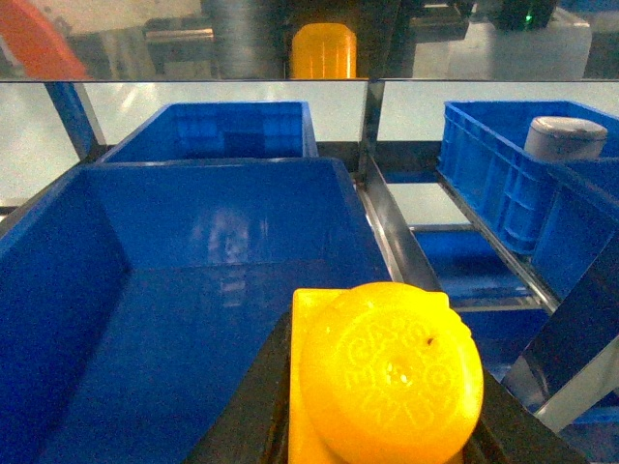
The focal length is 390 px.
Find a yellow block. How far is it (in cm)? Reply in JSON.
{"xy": [381, 371], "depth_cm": 6.3}
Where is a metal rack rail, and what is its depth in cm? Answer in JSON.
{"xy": [392, 243], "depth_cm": 73.5}
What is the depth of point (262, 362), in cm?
7.4
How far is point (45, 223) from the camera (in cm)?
41.8
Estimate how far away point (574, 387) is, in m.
0.24
